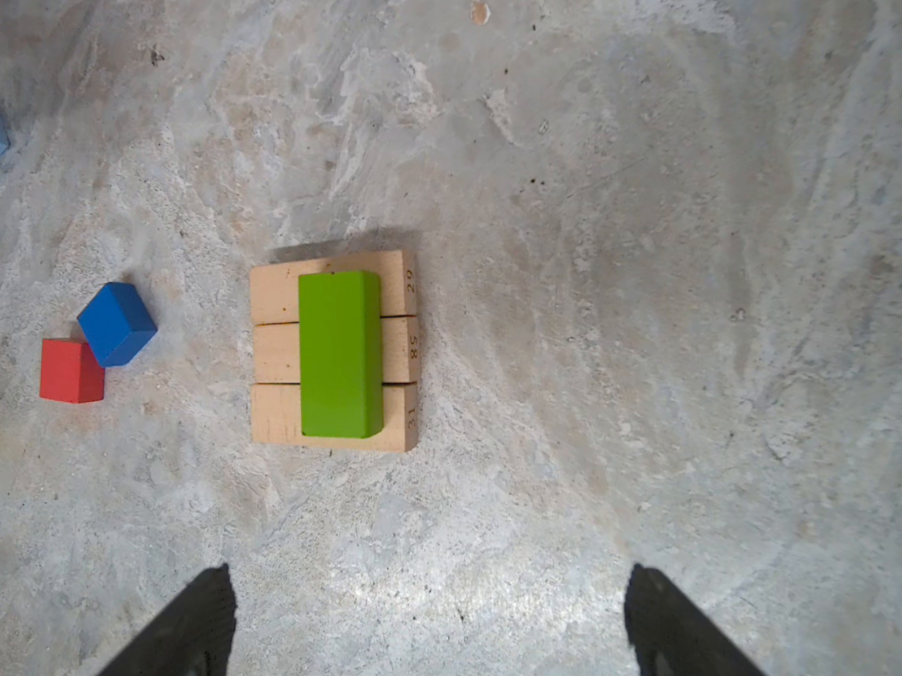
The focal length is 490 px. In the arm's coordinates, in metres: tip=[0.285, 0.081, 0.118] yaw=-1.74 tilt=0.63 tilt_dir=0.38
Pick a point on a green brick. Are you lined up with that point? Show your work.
Green brick: pixel (338, 299)
Where the gripper would land if lowered straight down: (515, 470)
Offset right in the image ≈ -0.061 m
Offset up in the image ≈ 0.063 m
Image right, in the arm's axes = (cos(yaw), sin(yaw)) = (cos(-1.74), sin(-1.74)) = (-0.168, -0.986)
Image up, in the arm's axes = (-sin(yaw), cos(yaw)) = (0.986, -0.168)
Move = offset right × image right + offset up × image up = -0.061 × (-0.168, -0.986) + 0.063 × (0.986, -0.168) = (0.072, 0.050) m
Goal = tip + move = (0.285, 0.081) + (0.072, 0.050) = (0.357, 0.131) m
Length of the move = √(0.072² + 0.050²) = 0.088 m
Lined up (within 0.02 m)? 0.088 ≥ 0.02, so no
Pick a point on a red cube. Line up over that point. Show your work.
Red cube: pixel (73, 374)
Where the gripper would land if lowered straight down: (515, 470)
Offset right in the image ≈ -0.229 m
Offset up in the image ≈ 0.034 m
Image right, in the arm's axes = (cos(yaw), sin(yaw)) = (cos(-1.74), sin(-1.74)) = (-0.168, -0.986)
Image up, in the arm's axes = (-sin(yaw), cos(yaw)) = (0.986, -0.168)
Move = offset right × image right + offset up × image up = -0.229 × (-0.168, -0.986) + 0.034 × (0.986, -0.168) = (0.072, 0.220) m
Goal = tip + move = (0.285, 0.081) + (0.072, 0.220) = (0.357, 0.301) m
Length of the move = √(0.072² + 0.220²) = 0.231 m
Lined up already (within 0.02 m)? 0.231 ≥ 0.02, so no
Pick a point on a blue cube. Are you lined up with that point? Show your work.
Blue cube: pixel (117, 324)
Where the gripper would land if lowered straight down: (515, 470)
Offset right in the image ≈ -0.197 m
Offset up in the image ≈ 0.058 m
Image right, in the arm's axes = (cos(yaw), sin(yaw)) = (cos(-1.74), sin(-1.74)) = (-0.168, -0.986)
Image up, in the arm's axes = (-sin(yaw), cos(yaw)) = (0.986, -0.168)
Move = offset right × image right + offset up × image up = -0.197 × (-0.168, -0.986) + 0.058 × (0.986, -0.168) = (0.090, 0.184) m
Goal = tip + move = (0.285, 0.081) + (0.090, 0.184) = (0.375, 0.265) m
Length of the move = √(0.090² + 0.184²) = 0.205 m
Lined up (within 0.02 m)? 0.205 ≥ 0.02, so no
